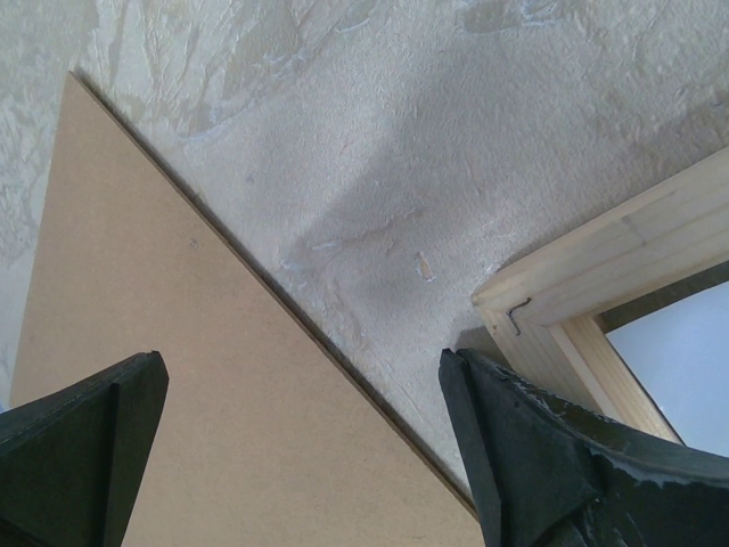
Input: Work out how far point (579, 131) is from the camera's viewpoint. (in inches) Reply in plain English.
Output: Point (579, 131) has a depth from the camera of 4.7 inches.
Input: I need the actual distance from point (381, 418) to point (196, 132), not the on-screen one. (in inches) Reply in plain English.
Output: The straight-line distance between point (381, 418) and point (196, 132) is 5.0 inches.
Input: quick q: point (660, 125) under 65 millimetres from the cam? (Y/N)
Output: N
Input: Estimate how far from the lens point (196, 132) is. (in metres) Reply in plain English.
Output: Relative to the camera, point (196, 132) sits at a depth of 0.185 metres.
